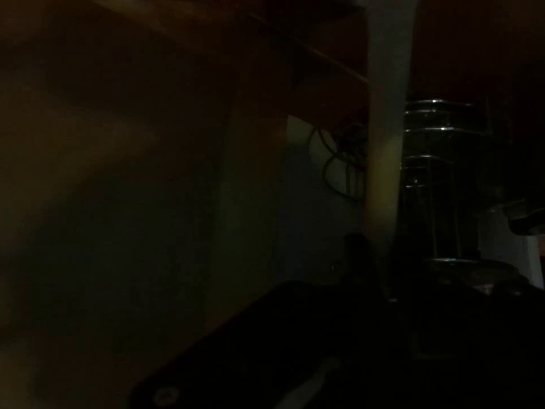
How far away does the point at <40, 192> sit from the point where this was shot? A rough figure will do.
Depth: 0.19m.

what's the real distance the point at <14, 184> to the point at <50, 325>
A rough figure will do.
Roughly 0.06m in a straight line.

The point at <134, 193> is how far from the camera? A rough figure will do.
Roughly 0.21m from the viewpoint.

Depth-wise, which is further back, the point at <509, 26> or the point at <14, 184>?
The more distant is the point at <509, 26>.

